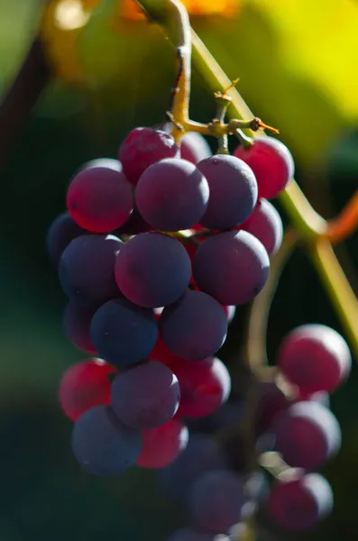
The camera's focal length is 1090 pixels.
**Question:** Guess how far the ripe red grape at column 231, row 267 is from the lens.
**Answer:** approximately 0.228 meters

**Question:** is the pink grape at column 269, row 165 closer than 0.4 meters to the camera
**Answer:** yes

